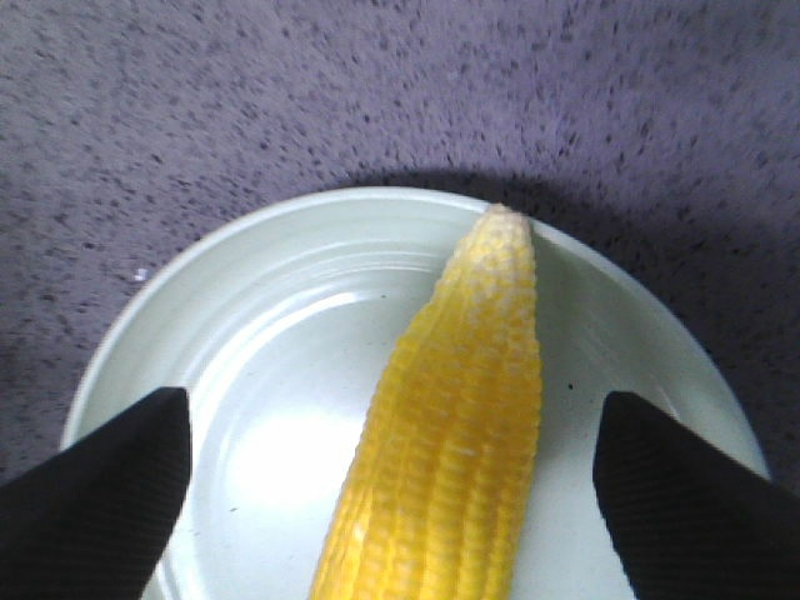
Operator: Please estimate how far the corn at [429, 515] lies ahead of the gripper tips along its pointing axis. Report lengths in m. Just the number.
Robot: 0.007
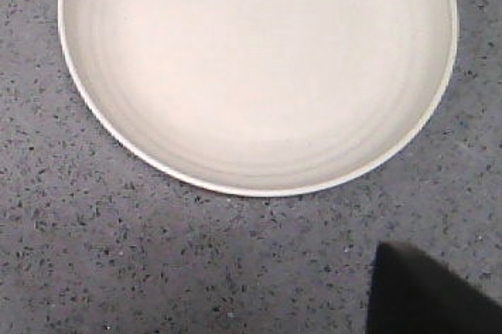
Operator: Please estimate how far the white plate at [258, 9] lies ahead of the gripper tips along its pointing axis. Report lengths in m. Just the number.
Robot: 0.261
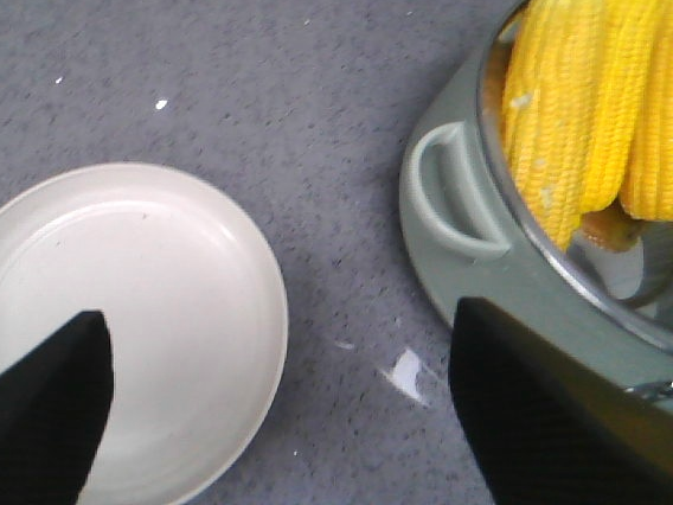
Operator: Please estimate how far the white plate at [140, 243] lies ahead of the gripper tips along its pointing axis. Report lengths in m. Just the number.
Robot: 0.238
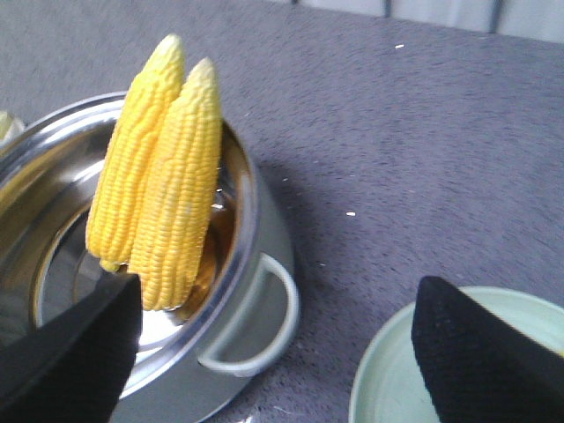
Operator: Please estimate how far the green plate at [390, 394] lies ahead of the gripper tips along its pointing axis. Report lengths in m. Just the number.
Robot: 0.142
